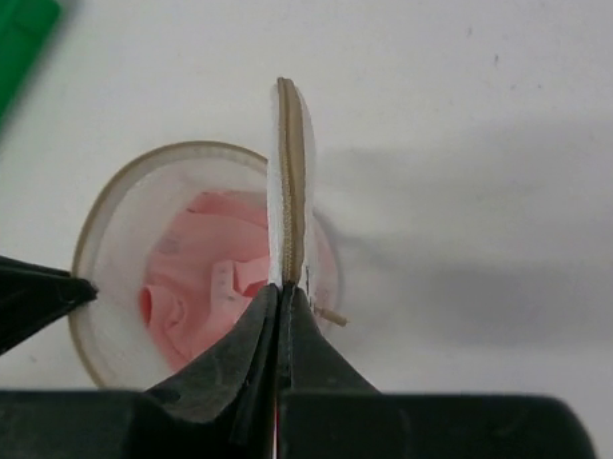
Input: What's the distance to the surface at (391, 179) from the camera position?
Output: 0.455 meters
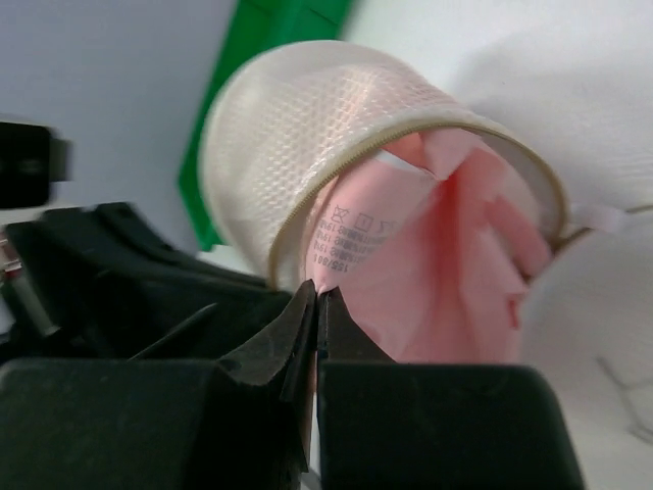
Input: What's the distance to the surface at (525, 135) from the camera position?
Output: 0.247 meters
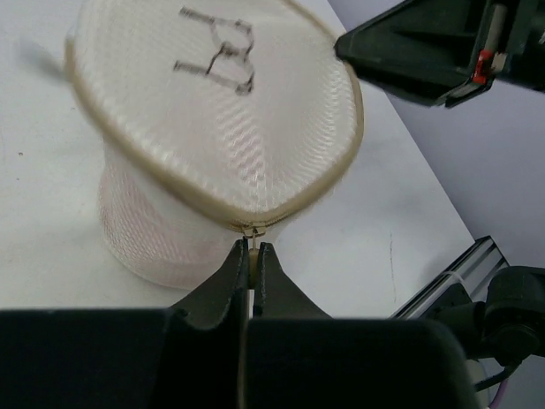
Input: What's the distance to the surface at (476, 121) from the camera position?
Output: 0.605 meters
